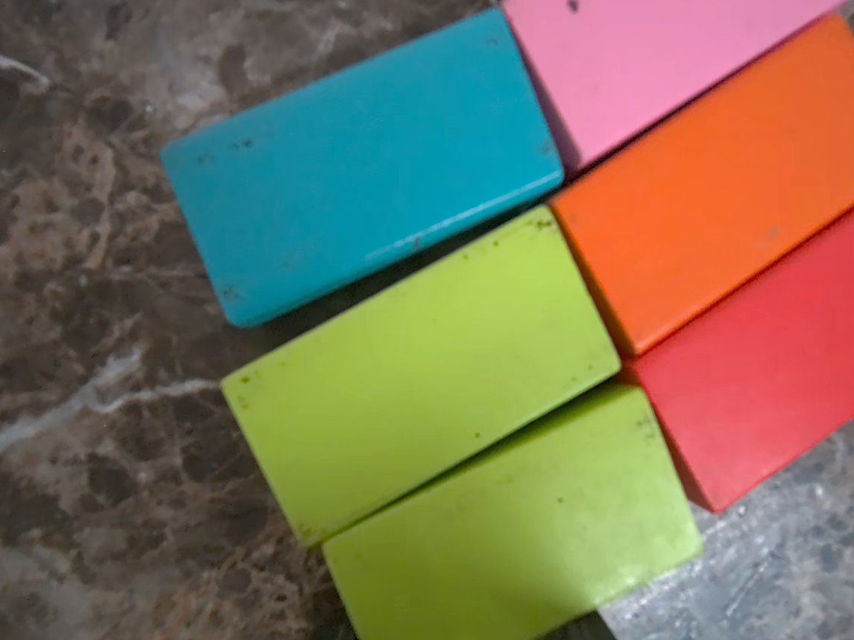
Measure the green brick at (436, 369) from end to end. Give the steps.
Actual size ≈ 6.0 cm
Endpoints: (260, 466), (586, 287)
Apparent size = √((586 - 260)² + (466 - 287)²) = 372 px
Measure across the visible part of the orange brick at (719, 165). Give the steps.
Actual size ≈ 2.9 cm
Endpoints: (682, 110), (781, 256)
Apparent size = √((781 - 682)² + (256 - 110)²) = 176 px
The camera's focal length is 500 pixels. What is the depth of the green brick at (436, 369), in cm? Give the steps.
Depth = focal length × actual size / apparent size = 500 × 6.0 / 372 = 8.1 cm
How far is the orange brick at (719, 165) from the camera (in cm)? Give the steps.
Depth = focal length × actual size / apparent size = 500 × 2.9 / 176 = 8.2 cm
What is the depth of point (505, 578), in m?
0.085
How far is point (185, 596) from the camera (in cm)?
9.6
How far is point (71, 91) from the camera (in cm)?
9.2
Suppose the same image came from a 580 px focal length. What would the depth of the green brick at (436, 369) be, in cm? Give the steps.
Depth = focal length × actual size / apparent size = 580 × 6.0 / 372 = 9.4 cm
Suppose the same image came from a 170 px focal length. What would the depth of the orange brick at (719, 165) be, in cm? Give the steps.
Depth = focal length × actual size / apparent size = 170 × 2.9 / 176 = 2.8 cm
